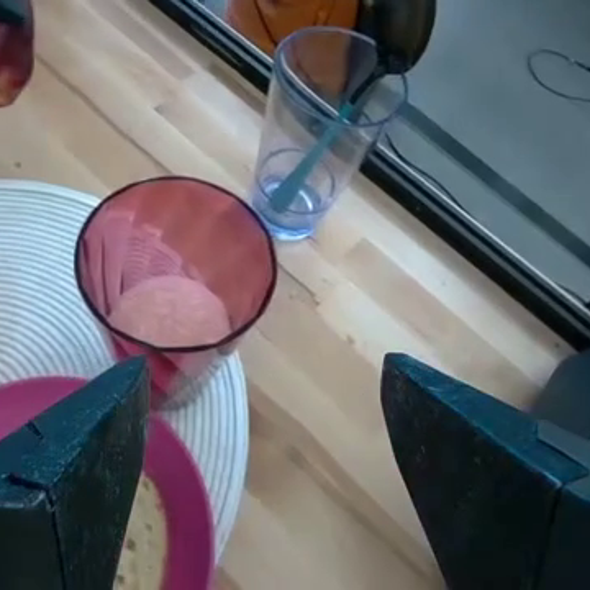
Q: Which vertical line of a 3x3 composition grid lies closer to the pink cup at <177, 287>: left or right?
A: Left
Q: Sweeping the pink cup at <177, 287> closer to the teal-handled spoon at <313, 156>: fingers go on which side of the pink cup at <177, 287>, right or left, in the camera view?
A: Left
